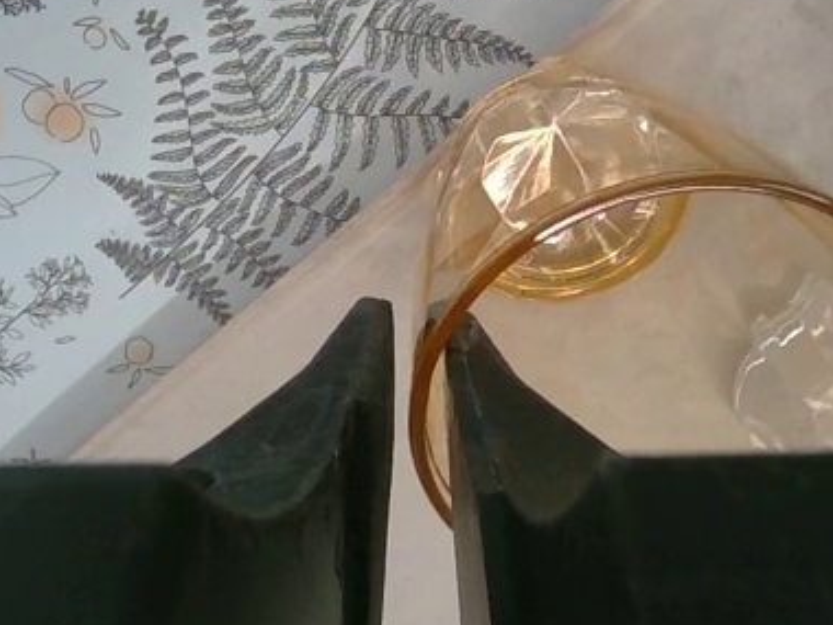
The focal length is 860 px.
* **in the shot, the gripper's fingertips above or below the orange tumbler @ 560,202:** below
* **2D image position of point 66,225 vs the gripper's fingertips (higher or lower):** higher
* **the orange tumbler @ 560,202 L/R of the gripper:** right
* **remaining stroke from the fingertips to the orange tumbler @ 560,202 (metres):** 0.06
